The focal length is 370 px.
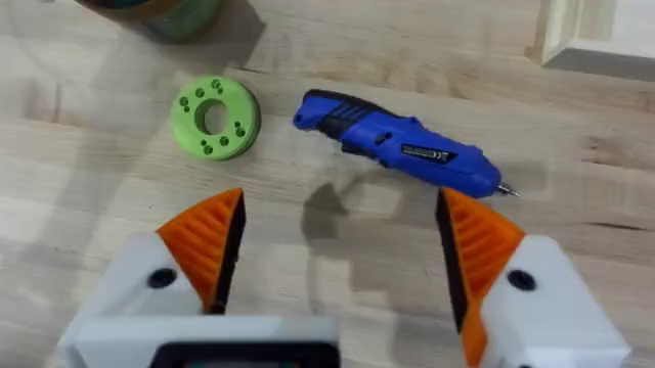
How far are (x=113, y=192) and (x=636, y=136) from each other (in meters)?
0.55

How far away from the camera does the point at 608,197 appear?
366 millimetres

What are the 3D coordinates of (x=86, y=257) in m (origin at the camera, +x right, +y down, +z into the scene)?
(-0.272, 0.088, 0.415)

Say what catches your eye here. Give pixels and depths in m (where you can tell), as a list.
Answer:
- green disc (214, 116): 0.403 m
- screwdriver (398, 151)

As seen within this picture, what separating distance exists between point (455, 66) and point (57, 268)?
485mm

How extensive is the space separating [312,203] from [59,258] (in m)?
0.29

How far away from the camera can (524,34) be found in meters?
0.38

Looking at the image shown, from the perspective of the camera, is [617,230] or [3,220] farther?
[3,220]

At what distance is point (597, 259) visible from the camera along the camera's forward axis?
36.5 cm

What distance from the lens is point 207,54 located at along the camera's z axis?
410 mm

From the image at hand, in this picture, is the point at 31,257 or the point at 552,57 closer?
the point at 552,57

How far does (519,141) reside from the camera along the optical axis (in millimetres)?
376

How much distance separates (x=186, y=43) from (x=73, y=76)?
138 millimetres

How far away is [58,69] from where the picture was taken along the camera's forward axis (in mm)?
425

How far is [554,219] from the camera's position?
0.37m

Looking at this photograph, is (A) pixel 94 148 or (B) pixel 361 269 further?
(A) pixel 94 148

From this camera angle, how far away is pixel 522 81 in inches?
14.88

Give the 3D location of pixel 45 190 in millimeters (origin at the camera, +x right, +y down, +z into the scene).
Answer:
(-323, 14, 422)
